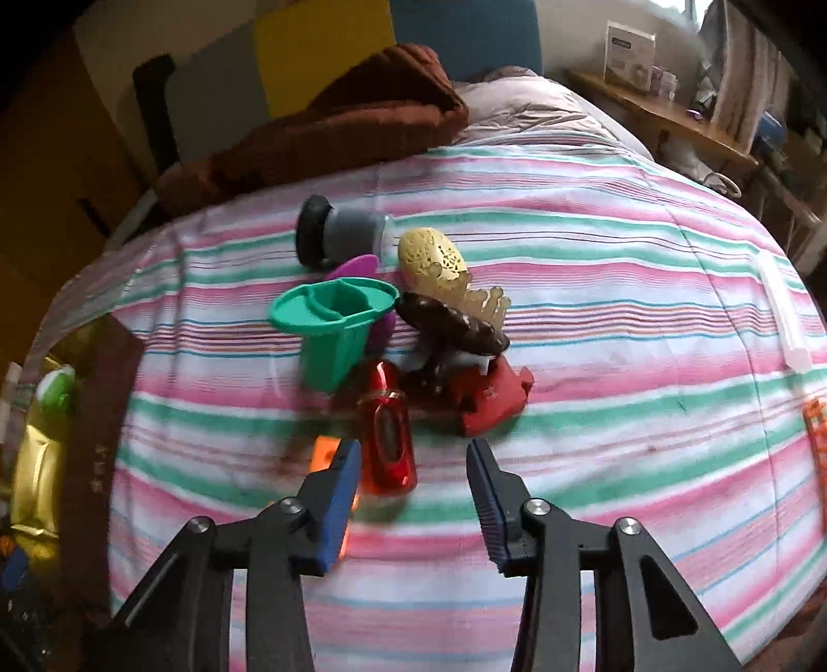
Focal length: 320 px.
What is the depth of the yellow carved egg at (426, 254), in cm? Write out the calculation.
Real size ≈ 4.4 cm
Edges: (398, 259), (457, 249)
Apparent size = √((457 − 398)² + (259 − 249)²) = 60 px
Depth = focal length × real size ÷ apparent size = 320 × 4.4 ÷ 60 = 23.5 cm
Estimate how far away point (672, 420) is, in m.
0.16
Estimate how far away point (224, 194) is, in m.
0.36
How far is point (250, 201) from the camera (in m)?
0.33
